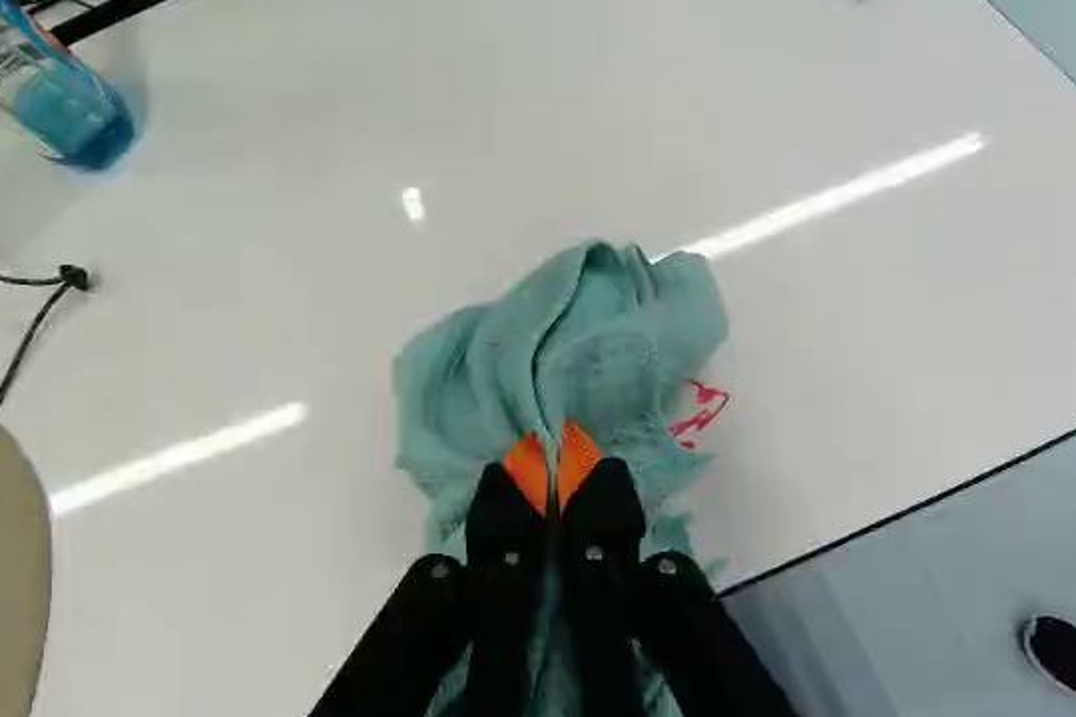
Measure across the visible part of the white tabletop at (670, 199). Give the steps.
Actual size ≈ 67.7 cm
Edge pixels: (37, 465), (1033, 48)
Size in pixels = √((1033 − 37)² + (465 − 48)²) = 1080 px
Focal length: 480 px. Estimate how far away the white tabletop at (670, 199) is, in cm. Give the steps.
Distance = focal length × actual size ÷ size in pixels = 480 × 67.7 ÷ 1080 = 30.1 cm
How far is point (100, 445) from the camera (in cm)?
28.0
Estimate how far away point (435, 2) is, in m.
0.37
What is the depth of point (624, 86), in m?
0.32
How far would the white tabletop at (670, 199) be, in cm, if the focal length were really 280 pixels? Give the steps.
Distance = focal length × actual size ÷ size in pixels = 280 × 67.7 ÷ 1080 = 17.6 cm
